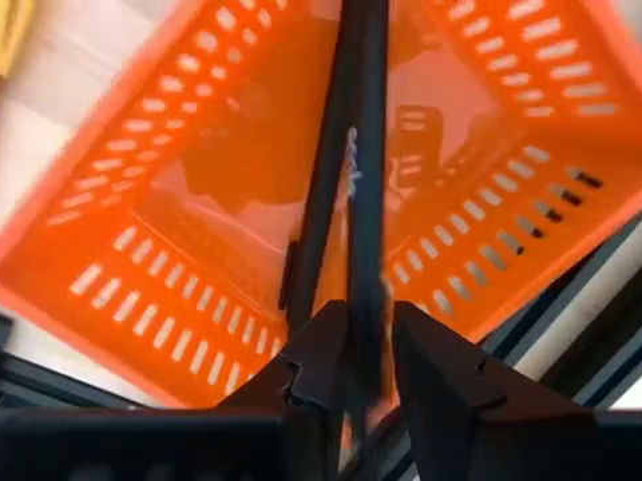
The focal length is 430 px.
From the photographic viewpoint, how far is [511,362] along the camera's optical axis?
0.580ft

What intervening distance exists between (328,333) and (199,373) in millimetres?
69

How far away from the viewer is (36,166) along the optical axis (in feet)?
0.499

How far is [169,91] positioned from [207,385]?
87 millimetres

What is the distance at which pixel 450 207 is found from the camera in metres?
0.159

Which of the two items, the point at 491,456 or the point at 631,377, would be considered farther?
the point at 631,377

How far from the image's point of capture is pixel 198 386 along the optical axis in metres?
0.134

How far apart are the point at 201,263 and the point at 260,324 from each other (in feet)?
0.106

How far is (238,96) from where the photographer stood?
0.144m

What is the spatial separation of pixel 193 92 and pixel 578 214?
0.113 m

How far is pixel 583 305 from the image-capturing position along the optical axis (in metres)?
0.179

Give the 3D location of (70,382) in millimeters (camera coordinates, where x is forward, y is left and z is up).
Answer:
(185, 106, -60)

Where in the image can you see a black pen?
(363, 201)

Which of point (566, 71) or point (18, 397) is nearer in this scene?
point (566, 71)

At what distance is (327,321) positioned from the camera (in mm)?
91

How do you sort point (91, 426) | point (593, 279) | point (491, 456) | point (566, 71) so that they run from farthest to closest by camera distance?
point (593, 279)
point (566, 71)
point (491, 456)
point (91, 426)

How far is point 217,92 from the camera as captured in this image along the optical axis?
0.136 meters

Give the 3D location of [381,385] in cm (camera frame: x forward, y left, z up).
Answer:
(9.4, -1.3, -3.2)
